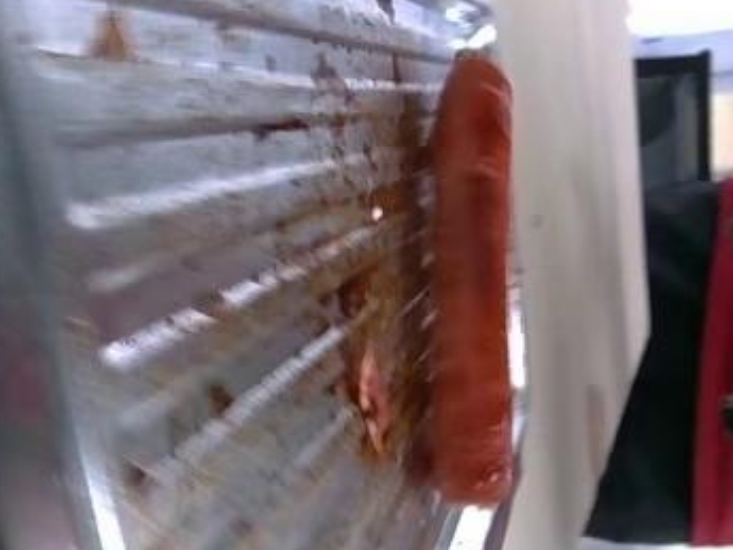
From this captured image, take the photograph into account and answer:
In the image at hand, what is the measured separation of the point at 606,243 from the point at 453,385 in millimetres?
353

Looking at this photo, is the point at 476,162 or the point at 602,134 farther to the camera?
the point at 602,134

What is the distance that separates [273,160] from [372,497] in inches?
2.85

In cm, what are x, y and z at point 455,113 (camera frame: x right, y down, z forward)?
(2.1, -3.8, 19.8)

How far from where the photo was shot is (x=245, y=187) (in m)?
0.131

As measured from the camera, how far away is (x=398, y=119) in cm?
19.1

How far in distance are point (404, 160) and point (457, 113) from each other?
18mm

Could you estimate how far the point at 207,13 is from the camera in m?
0.122

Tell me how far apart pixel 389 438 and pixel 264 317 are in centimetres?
5.7

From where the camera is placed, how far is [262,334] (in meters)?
0.132

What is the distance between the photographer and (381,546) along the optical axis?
0.171m

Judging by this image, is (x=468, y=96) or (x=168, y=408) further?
(x=468, y=96)

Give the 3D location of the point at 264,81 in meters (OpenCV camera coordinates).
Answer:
(-0.016, -0.031, 0.137)

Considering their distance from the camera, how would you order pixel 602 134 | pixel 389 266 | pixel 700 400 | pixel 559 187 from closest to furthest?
1. pixel 389 266
2. pixel 559 187
3. pixel 602 134
4. pixel 700 400

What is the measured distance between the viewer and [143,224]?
10.8 centimetres

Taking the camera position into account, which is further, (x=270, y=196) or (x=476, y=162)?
(x=476, y=162)

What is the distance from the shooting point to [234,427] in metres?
0.123

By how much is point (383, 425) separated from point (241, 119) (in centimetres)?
7.5

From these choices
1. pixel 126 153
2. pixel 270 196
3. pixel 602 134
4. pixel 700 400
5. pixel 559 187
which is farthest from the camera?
pixel 700 400

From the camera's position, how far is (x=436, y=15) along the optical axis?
0.722 ft

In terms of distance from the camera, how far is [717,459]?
0.764m

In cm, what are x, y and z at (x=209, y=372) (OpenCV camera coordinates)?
(-2.2, 1.4, 11.8)

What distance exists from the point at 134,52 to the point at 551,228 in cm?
26.0
